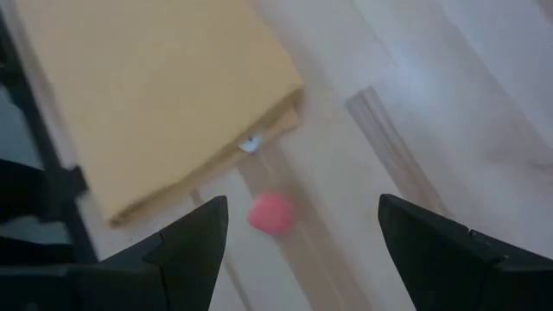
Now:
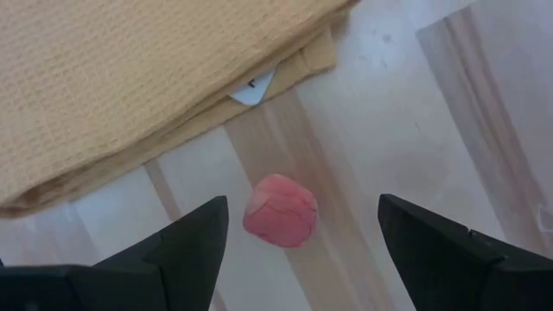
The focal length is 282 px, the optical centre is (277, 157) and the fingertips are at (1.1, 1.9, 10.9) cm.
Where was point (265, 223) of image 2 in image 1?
[259, 218]
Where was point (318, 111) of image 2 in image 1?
[291, 153]
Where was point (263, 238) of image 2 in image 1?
[259, 229]
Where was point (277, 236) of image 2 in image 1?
[267, 225]
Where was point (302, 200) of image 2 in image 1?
[285, 207]
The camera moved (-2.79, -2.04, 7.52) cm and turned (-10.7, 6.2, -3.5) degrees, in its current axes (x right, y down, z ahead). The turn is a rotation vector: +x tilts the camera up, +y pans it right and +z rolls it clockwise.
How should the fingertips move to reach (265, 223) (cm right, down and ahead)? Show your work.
Same point in image 1: (259, 218)
Lens distortion: small
Without the rotation = (259, 218) rotated by (10.7, -6.2, 3.5) degrees = (227, 163)
Parallax in y = 163 − 223 = -60 px
Pixels from centre = 163 − 157 = 6 px
Depth = (focal length × move down − pixels from centre × move ahead) / parallax = (282 × (-2.04) − 6 × 7.52) / (-60) = (-575.28 − 45.12) / (-60) = -620.4 / (-60) = 10.3 cm
Right of the camera = (x − centre x) × depth / focal length = (265 − 277) × 10.3 / 282 = -0.4 cm
Down from the camera = (y − centre y) × depth / focal length = (223 − 157) × 10.3 / 282 = 2.4 cm
Offset = (right, down, depth) − fingertips = (-0.4, 2.4, 10.3) − (1.1, 1.9, 10.9) = (-1.5, 0.5, -0.6) cm
Between the fingers? yes
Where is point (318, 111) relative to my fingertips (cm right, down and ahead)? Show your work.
Same point in image 1: (291, 153)
Lens distortion: small
Without the rotation = (291, 153) rotated by (10.7, -6.2, 3.5) degrees = (262, 99)
Parallax in x = 262 − 318 = -56 px
Pixels from centre = 262 − 277 = -15 px
Depth = (focal length × move right − pixels from centre × move ahead) / parallax = (282 × (-2.79) − (-15) × 7.52) / (-56) = (-786.78 − (-112.8)) / (-56) = -673.98 / (-56) = 12.0 cm
Right of the camera = (x − centre x) × depth / focal length = (318 − 277) × 12.0 / 282 = 1.7 cm
Down from the camera = (y − centre y) × depth / focal length = (111 − 157) × 12.0 / 282 = -2.0 cm
Offset = (right, down, depth) − fingertips = (1.7, -2.0, 12.0) − (1.1, 1.9, 10.9) = (0.6, -3.9, 1.1) cm
Between the fingers? no
